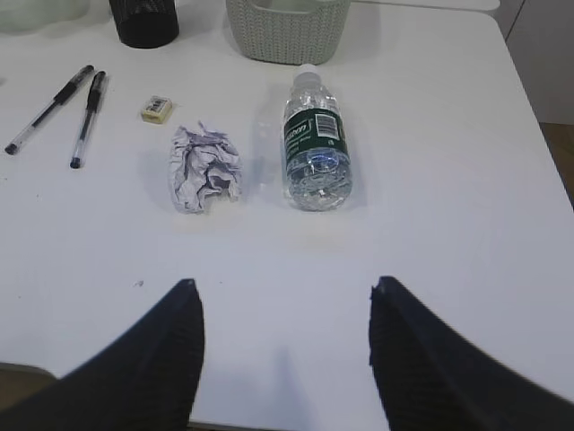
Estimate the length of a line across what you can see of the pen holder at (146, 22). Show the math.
Physical size ≈ 7.6 cm
Opposite edges: (116, 24), (178, 24)
Size in pixels = 178 - 116 = 62 px
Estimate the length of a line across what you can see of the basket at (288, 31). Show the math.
Physical size ≈ 13.3 cm
Opposite edges: (232, 32), (341, 32)
Size in pixels = 341 - 232 = 109 px
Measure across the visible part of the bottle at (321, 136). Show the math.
Physical size ≈ 5.6 cm
Opposite edges: (284, 141), (343, 134)
Size in pixels = √((343 - 284)² + (141 - 134)²) = 59 px
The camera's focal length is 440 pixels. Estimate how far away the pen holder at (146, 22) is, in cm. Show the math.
Depth = focal length · physical size / size in pixels = 440 · 7.6 / 62 = 53.9 cm
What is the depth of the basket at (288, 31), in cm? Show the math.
Depth = focal length · physical size / size in pixels = 440 · 13.3 / 109 = 53.7 cm
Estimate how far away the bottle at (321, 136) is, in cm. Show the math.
Depth = focal length · physical size / size in pixels = 440 · 5.6 / 59 = 41.8 cm
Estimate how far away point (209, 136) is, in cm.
38.4
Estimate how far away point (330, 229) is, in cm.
40.6
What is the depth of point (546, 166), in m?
0.465
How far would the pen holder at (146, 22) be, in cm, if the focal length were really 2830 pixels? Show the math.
Depth = focal length · physical size / size in pixels = 2830 · 7.6 / 62 = 346.9 cm
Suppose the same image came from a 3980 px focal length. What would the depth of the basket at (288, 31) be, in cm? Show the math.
Depth = focal length · physical size / size in pixels = 3980 · 13.3 / 109 = 485.6 cm
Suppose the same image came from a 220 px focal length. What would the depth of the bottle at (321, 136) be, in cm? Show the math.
Depth = focal length · physical size / size in pixels = 220 · 5.6 / 59 = 20.9 cm
